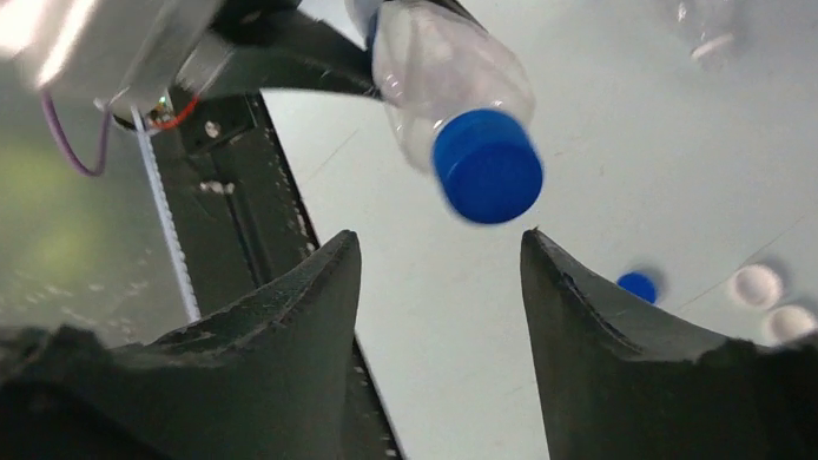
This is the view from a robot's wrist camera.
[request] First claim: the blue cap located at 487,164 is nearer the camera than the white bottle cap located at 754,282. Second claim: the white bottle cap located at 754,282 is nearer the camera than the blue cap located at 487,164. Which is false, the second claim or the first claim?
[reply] the second claim
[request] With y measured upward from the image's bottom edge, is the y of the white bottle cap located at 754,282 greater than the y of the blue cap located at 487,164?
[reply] no
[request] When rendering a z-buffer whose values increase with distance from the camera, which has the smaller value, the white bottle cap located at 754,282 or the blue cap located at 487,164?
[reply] the blue cap
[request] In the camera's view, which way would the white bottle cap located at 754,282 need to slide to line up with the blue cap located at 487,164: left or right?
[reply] left
